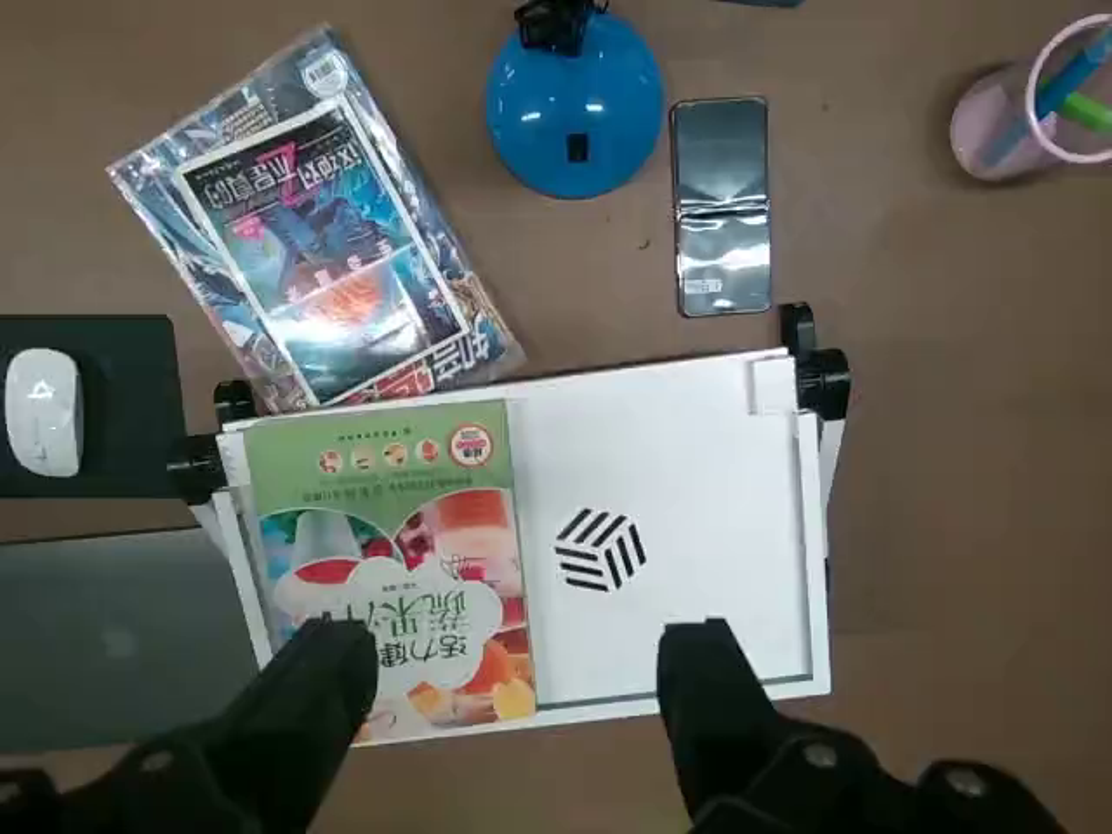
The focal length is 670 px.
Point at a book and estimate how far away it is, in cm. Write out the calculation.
Location: (384, 508)
Edge pixels: (263, 587), (520, 560)
Size in the image = sqrt((520 - 263)^2 + (587 - 560)^2) = 258 px
Physical size: about 18.7 cm
Distance from the camera = focal length * physical size / size in the image = 670 * 18.7 / 258 = 48.6 cm
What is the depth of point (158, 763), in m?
0.09
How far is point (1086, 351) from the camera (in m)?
0.56
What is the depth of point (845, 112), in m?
0.53
